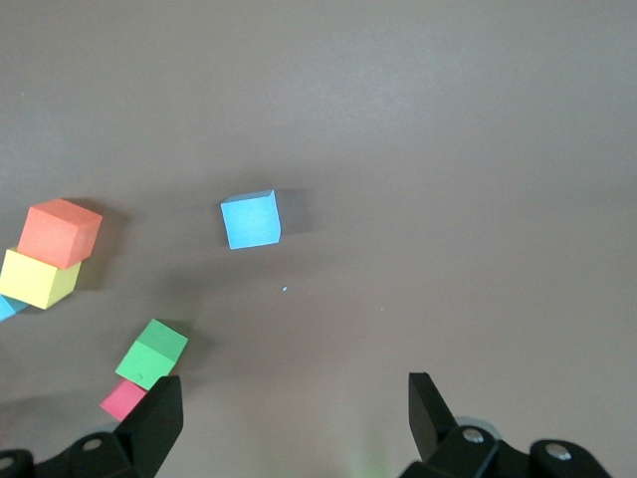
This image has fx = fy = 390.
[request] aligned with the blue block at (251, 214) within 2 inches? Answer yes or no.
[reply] No.
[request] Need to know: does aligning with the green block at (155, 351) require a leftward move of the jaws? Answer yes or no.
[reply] Yes.
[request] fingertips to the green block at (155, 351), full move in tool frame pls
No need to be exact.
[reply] Shift 0.20 meters to the left, 0.13 meters down and 0.33 meters forward.
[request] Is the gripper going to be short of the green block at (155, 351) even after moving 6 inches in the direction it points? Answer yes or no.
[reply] Yes.
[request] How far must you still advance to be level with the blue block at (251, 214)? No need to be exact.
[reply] 0.31 meters from the fingertips.
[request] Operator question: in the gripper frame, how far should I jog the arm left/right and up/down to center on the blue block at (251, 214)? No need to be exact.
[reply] In the gripper frame, pointing the fingers straight at the blue block at (251, 214) calls for a shift of 0.07 meters to the left and 0.06 meters up.
